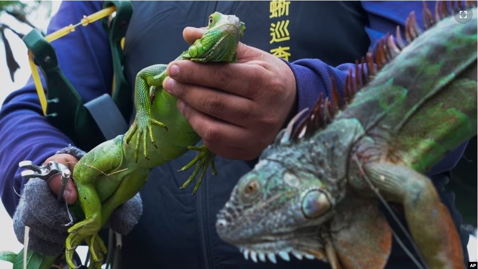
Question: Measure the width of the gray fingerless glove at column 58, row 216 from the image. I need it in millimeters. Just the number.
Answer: 89

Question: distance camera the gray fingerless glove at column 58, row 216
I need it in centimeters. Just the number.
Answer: 75.9

